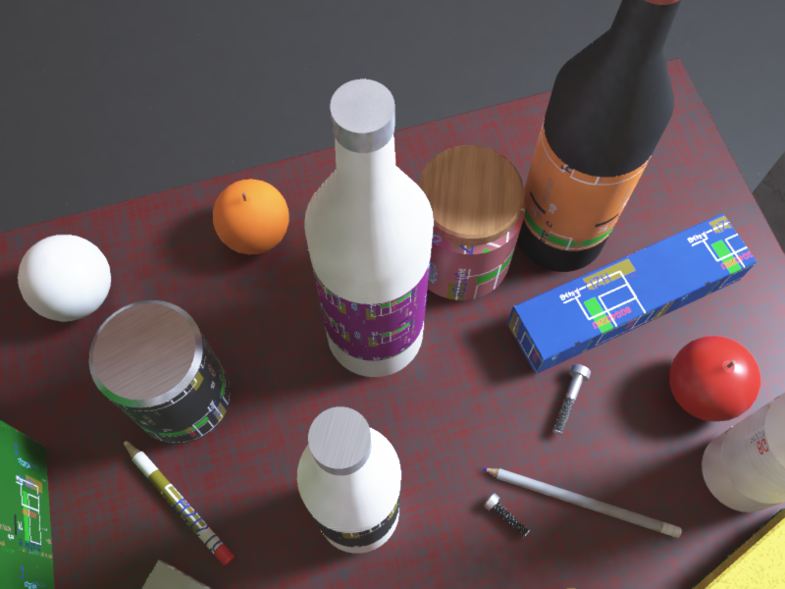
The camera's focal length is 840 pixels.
What's the distance between the bolt at 571,396 and the point at 322,191 (inches)? The vector from the bolt at 571,396 to the point at 322,191 has a length of 10.8 inches.
How far into the scene is the box at 629,293, counting from the camera (inches)? Relative to the camera, the box at 629,293 sits at a depth of 25.2 inches.
What is the distance between the camera and the ball at 64,278 (inches)? From where the picture was taken, the ball at 64,278 is about 24.3 inches away.
Give me the range from the camera to the point at 322,191. Use inches. From where the picture was taken, the point at 322,191 is about 18.6 inches away.
Where along the depth axis is the pen at 180,505, counting from the camera (inches)? The camera sees the pen at 180,505 at a depth of 23.9 inches.
Depth estimate for the bolt at 571,396, please. Use inches. From the viewpoint of this photo, the bolt at 571,396 is 25.0 inches away.
